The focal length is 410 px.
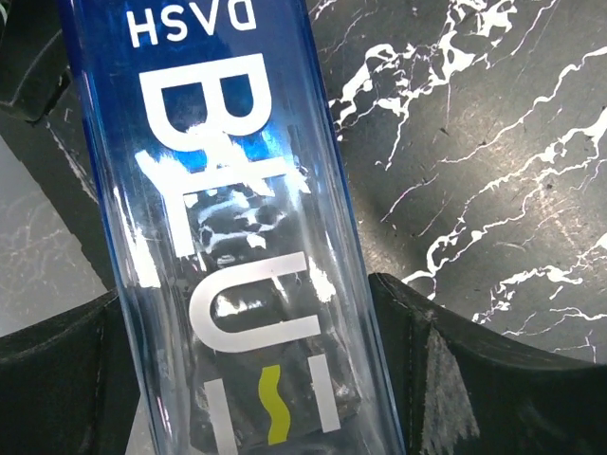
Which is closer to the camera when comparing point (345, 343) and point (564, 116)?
point (345, 343)

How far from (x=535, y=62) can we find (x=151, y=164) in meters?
0.276

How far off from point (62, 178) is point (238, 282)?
0.402m

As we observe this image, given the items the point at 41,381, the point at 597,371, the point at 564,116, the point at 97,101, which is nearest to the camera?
the point at 597,371

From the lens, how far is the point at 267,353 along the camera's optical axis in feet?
0.321

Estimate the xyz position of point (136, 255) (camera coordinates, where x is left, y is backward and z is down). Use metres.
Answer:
(0.040, -0.095, 0.007)

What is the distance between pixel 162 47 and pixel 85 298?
398mm

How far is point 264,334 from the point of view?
0.098 metres

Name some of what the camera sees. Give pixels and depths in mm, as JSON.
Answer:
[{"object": "wine bottle", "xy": [227, 238], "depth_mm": 98}]

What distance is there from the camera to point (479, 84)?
11.28 inches

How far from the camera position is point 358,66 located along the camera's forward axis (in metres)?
0.311

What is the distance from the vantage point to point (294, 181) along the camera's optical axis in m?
0.101

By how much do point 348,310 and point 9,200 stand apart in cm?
48.8

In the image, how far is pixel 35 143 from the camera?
1.392ft

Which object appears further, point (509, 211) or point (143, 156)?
point (509, 211)

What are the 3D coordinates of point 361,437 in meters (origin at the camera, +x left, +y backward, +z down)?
(-0.014, -0.102, 0.052)

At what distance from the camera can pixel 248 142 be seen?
0.100m

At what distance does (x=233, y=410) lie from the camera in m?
0.096
